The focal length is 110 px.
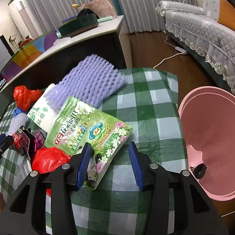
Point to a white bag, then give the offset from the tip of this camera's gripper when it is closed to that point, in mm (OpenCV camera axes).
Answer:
(42, 112), offset (-129, -48, 43)

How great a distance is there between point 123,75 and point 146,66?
0.677 metres

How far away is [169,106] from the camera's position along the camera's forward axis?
155mm

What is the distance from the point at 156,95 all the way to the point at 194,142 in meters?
0.338

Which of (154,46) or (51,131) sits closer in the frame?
(51,131)

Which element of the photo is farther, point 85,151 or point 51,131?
point 51,131

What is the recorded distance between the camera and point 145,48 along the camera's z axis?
1.007 m

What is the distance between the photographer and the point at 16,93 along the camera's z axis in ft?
0.697

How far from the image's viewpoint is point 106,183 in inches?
4.59

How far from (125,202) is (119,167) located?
0.148ft

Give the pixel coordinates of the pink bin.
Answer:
[218, 137]

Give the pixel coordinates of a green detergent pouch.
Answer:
[87, 131]

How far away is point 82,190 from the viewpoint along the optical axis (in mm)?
115

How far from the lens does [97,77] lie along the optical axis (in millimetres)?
191

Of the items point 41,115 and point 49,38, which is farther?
point 49,38

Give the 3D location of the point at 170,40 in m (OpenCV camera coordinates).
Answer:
(0.704, -0.993, 1.063)

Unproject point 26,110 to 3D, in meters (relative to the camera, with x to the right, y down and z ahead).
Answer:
(-0.262, -0.021, 0.243)

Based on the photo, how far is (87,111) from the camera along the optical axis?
0.159 meters

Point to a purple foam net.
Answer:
[90,79]

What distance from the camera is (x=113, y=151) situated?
0.379 ft

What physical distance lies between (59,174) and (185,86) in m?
0.735

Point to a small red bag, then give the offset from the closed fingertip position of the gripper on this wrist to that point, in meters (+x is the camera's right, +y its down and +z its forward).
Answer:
[48,159], offset (-0.079, 0.016, -0.015)

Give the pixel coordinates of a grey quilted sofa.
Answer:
(218, 45)
